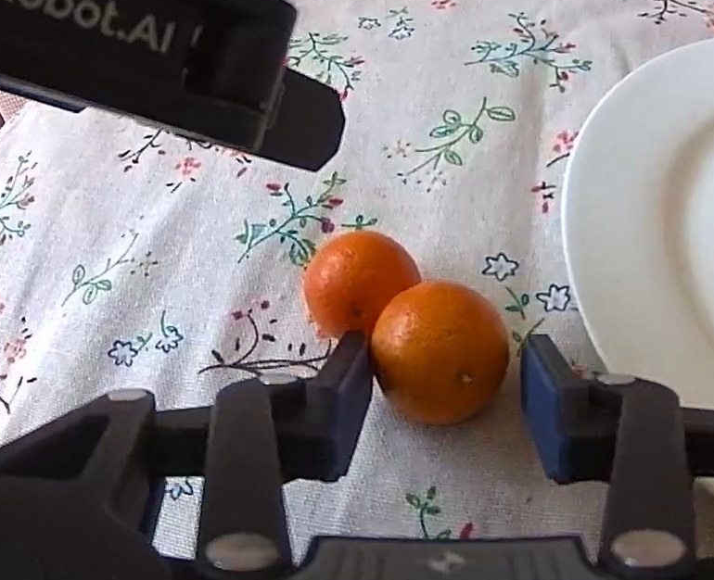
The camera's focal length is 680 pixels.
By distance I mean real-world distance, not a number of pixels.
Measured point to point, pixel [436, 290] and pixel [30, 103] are twenty-four centimetres apart.
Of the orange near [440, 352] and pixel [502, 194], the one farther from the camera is pixel [502, 194].
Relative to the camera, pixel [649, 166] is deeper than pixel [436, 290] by four centimetres.
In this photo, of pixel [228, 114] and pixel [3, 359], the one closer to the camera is pixel [228, 114].
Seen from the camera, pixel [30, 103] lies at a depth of thirty centimetres.
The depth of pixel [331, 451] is ten centimetres.
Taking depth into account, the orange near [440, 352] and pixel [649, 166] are nine centimetres apart.
